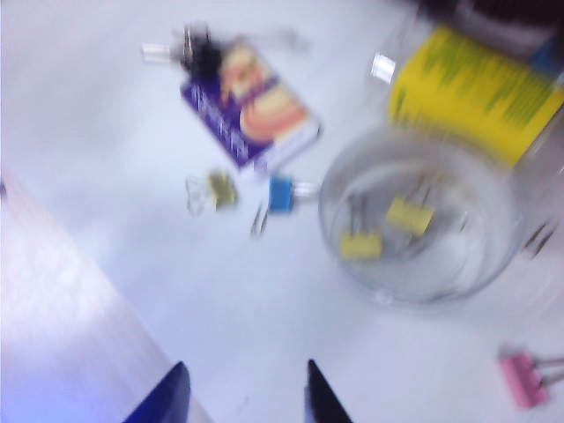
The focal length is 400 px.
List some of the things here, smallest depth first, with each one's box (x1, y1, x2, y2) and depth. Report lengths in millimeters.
1. pink binder clip: [499, 352, 564, 409], 212 mm
2. clear bottle yellow label: [389, 26, 564, 165], 227 mm
3. yellow binder clip: [339, 197, 382, 260], 251 mm
4. yellow binder clip: [385, 177, 434, 237], 252 mm
5. clear glass bowl: [319, 128, 524, 305], 252 mm
6. blue binder clip: [250, 175, 318, 237], 280 mm
7. yellow binder clip: [185, 171, 237, 216], 289 mm
8. black binder clip: [141, 26, 222, 78], 323 mm

